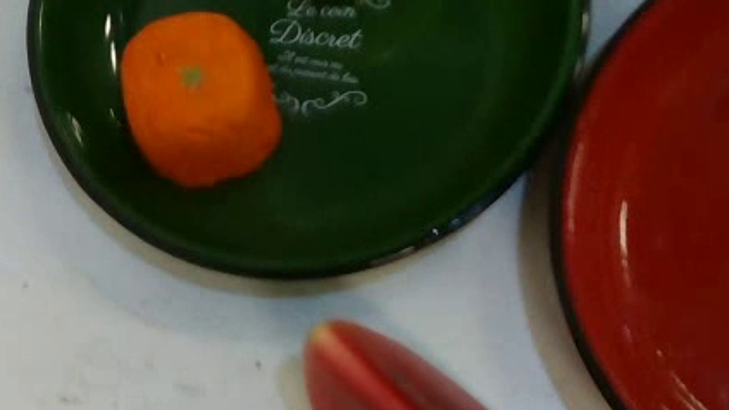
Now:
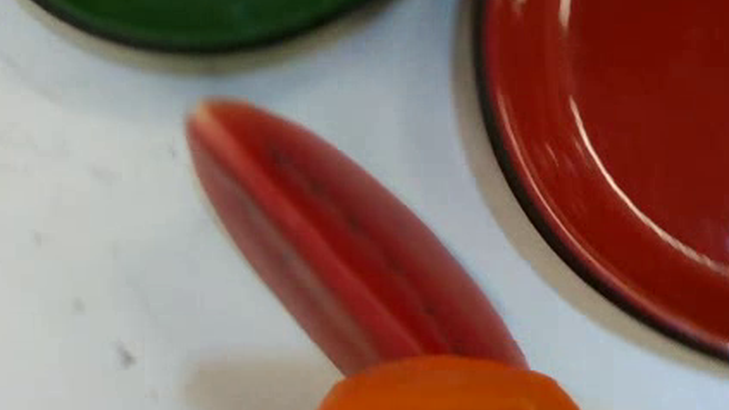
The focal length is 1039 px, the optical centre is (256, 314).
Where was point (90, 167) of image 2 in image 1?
[176, 382]
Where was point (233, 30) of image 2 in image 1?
[322, 255]
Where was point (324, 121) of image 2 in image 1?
[404, 334]
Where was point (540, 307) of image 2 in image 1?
out of view
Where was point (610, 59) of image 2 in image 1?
[670, 277]
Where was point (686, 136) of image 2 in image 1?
out of view
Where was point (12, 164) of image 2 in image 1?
[97, 381]
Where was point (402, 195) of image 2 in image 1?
[484, 403]
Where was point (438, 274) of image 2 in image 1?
out of view
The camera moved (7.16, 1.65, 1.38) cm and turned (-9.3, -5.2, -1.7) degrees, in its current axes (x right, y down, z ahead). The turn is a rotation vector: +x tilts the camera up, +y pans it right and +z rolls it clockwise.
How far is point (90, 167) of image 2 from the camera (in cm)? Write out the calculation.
Match in image 1: (176, 382)
Lens distortion: small
With the camera's turn undone = (176, 382) rotated by (9.3, 5.2, 1.7) degrees = (271, 212)
Shift in x = 271 - 90 = 181 px
Pixels from centre = 271 - 256 = 15 px
Depth = (focal length · move right - pixels from centre · move ahead) / shift = (1039 · 7.16 - 15 · 1.38) / 181 = (7439.24 - 20.7) / 181 = 7418.54 / 181 = 41.0 cm
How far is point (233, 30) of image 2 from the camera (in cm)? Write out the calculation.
Match in image 1: (322, 255)
Lens distortion: small
With the camera's turn undone = (322, 255) rotated by (9.3, 5.2, 1.7) degrees = (425, 85)
Shift in x = 425 - 233 = 192 px
Pixels from centre = 425 - 256 = 169 px
Depth = (focal length · move right - pixels from centre · move ahead) / shift = (1039 · 7.16 - 169 · 1.38) / 192 = (7439.24 - 233.22) / 192 = 7206.02 / 192 = 37.5 cm
